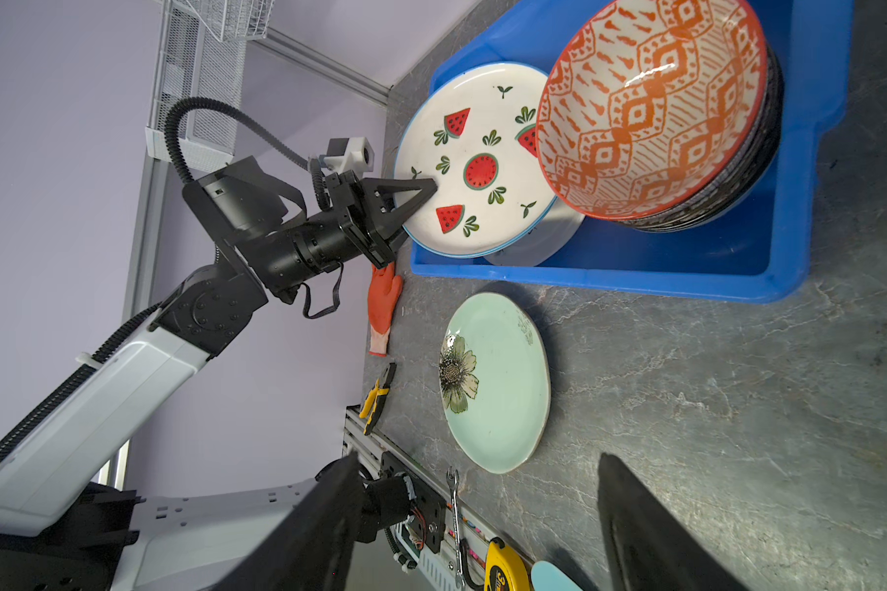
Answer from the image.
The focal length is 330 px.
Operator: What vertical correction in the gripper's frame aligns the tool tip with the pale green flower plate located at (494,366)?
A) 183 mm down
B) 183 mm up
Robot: A
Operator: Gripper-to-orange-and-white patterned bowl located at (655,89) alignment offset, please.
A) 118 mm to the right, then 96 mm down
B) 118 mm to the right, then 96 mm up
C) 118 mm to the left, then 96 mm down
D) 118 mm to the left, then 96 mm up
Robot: B
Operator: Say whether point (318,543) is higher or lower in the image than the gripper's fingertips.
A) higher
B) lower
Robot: B
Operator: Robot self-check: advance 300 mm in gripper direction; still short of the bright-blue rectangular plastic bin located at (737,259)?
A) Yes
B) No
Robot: B
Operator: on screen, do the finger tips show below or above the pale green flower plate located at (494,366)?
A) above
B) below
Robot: B
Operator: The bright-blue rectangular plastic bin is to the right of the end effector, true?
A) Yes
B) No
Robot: A
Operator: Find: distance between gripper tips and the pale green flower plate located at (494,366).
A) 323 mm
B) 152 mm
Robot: A
